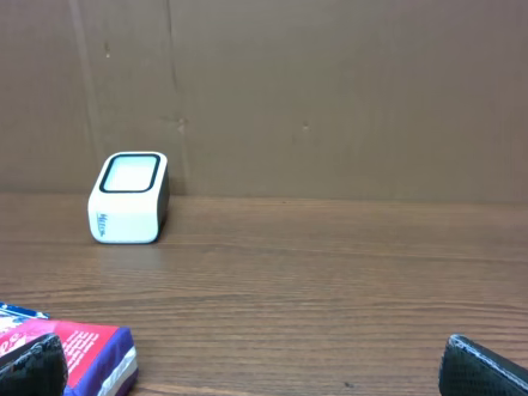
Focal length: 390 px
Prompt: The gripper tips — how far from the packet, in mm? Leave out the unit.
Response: 215

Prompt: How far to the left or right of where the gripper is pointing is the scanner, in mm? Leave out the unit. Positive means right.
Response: -155

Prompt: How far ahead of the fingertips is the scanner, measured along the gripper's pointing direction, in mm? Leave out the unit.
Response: 384

